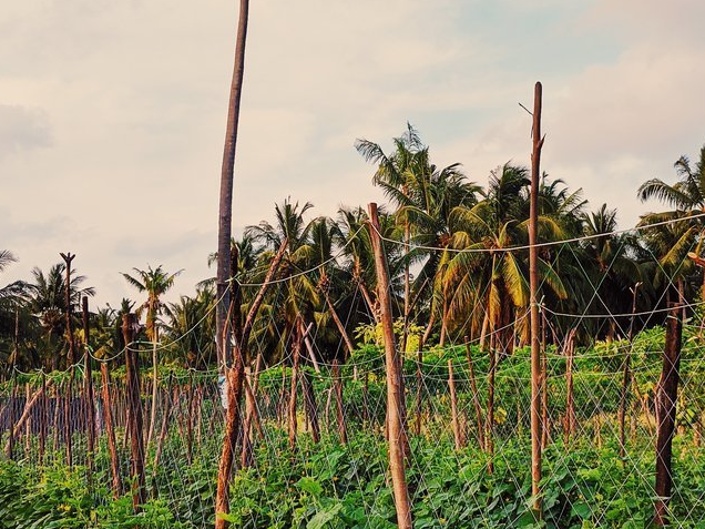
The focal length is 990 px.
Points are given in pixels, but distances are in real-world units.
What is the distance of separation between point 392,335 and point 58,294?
4020 centimetres

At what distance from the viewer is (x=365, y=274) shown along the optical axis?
103 feet

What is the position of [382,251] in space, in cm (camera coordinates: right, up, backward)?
(15, 6, -474)

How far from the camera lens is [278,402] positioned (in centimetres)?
1010

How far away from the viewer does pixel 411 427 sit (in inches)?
423

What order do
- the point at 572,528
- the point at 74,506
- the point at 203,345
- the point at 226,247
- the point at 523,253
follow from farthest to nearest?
the point at 203,345 > the point at 523,253 > the point at 226,247 > the point at 74,506 > the point at 572,528

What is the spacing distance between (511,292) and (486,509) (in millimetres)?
21030

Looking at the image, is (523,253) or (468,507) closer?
(468,507)

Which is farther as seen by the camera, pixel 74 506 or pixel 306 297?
pixel 306 297

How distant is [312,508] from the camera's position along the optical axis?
19.5ft

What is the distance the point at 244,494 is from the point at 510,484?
2097mm

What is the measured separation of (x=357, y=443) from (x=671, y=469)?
3.47m

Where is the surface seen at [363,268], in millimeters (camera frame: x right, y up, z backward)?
(340, -140, -31167)

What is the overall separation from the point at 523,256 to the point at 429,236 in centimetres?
336

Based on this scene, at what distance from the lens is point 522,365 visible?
12.0 meters

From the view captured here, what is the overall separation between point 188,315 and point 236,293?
3801 cm

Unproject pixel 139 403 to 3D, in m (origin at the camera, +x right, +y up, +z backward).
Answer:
(-1.75, -1.14, -8.29)

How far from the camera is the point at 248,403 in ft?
25.9

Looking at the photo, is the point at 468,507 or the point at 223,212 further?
the point at 223,212

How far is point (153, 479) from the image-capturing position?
918 cm

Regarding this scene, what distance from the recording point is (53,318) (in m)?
43.1

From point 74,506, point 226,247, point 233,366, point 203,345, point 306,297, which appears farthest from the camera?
point 203,345

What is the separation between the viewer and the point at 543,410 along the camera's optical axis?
6.10 m
